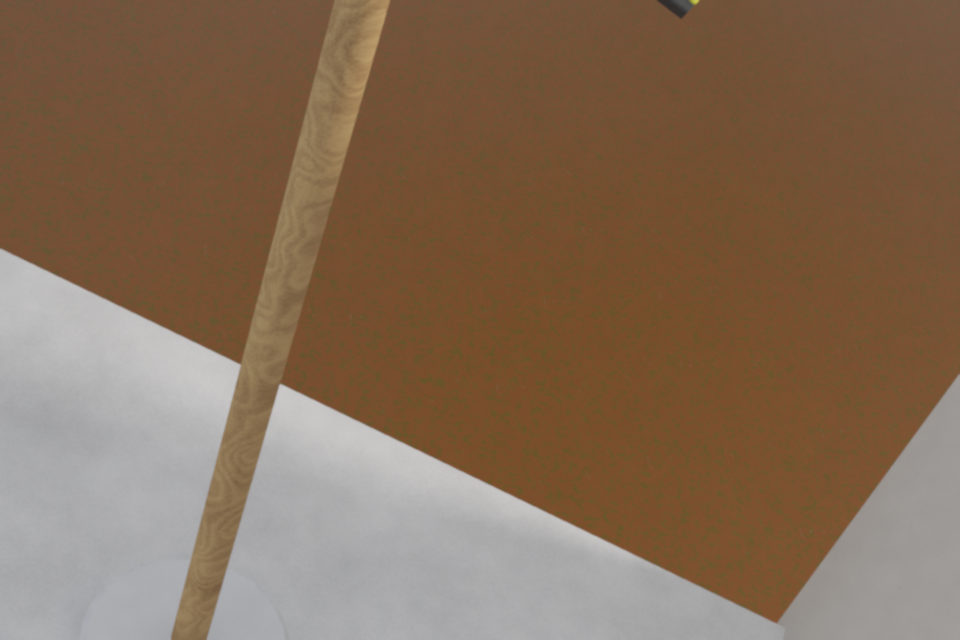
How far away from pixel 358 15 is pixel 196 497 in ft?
0.805

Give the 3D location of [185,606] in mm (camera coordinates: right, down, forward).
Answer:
(-89, 86, 400)

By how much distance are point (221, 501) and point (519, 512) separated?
169 millimetres

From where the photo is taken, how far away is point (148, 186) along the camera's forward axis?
1925 millimetres

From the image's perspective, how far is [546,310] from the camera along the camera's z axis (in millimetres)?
1989

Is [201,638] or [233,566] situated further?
[233,566]

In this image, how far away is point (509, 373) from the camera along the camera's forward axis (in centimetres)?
185.6

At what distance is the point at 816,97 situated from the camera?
9.272ft

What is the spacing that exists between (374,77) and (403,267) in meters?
0.521

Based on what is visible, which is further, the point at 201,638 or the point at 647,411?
the point at 647,411

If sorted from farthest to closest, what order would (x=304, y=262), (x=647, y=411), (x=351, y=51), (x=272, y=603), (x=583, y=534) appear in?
(x=647, y=411) > (x=583, y=534) > (x=272, y=603) > (x=304, y=262) > (x=351, y=51)

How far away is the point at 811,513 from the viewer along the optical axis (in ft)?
5.995

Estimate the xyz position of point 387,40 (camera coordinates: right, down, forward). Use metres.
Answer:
(-0.171, -0.516, 2.455)

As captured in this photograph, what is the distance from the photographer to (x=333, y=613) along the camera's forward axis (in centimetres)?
45.0

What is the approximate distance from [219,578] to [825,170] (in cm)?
235.2

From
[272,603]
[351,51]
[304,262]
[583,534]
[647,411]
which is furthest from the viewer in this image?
[647,411]

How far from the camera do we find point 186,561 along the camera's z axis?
438 millimetres

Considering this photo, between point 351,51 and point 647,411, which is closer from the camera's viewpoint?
point 351,51

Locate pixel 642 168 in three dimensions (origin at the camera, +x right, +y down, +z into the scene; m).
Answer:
(0.292, -0.272, 2.386)

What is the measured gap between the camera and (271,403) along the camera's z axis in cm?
34.7

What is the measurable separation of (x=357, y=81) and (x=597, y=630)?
0.865 ft

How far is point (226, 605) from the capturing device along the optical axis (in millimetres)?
430

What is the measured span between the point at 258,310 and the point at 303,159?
4.8cm
